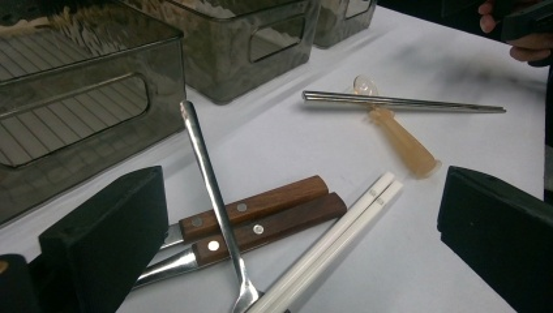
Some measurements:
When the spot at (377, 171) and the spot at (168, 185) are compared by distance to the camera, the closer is the spot at (168, 185).
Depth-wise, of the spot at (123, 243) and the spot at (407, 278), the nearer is the spot at (123, 243).
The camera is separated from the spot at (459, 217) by 0.077 metres.
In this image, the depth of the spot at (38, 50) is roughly 0.287 metres.
